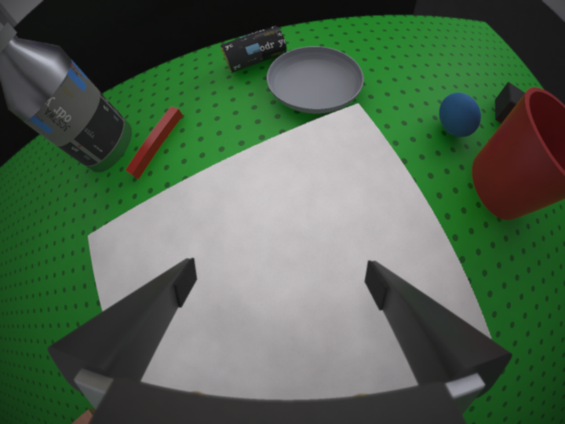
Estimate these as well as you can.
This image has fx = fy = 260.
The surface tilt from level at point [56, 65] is 89 deg.
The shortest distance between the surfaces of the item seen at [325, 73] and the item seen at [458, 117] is 7.2cm.
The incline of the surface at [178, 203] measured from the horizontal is 0 deg.
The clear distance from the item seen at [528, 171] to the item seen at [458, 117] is 1.4cm.
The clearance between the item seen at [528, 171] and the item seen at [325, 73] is 11.8cm.
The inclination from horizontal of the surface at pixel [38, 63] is 59 deg.
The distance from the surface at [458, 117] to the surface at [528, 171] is 7.6cm.
